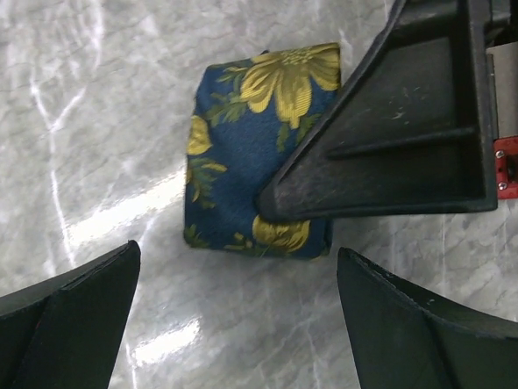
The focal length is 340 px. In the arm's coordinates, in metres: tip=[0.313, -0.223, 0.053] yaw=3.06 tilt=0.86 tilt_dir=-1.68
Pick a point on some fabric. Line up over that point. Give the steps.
Fabric: at (259, 104)
Where the gripper would land: (237, 253)
Error right in the picture ≈ 0.007 m
Error up in the picture ≈ 0.061 m
Picture right, in the arm's axes = (cos(yaw), sin(yaw)) = (cos(3.06), sin(3.06)) = (-0.997, 0.082)
Picture up, in the arm's axes = (-sin(yaw), cos(yaw)) = (-0.082, -0.997)
Move = error right × picture right + error up × picture up = 0.007 × (-0.997, 0.082) + 0.061 × (-0.082, -0.997) = (-0.012, -0.060) m
Target = tip + move = (0.313, -0.223) + (-0.012, -0.060) = (0.301, -0.283) m
Length of the move = √((-0.012)² + (-0.060)²) = 0.061 m
Lined up already (within 0.02 m)? 0.061 ≥ 0.02, so no
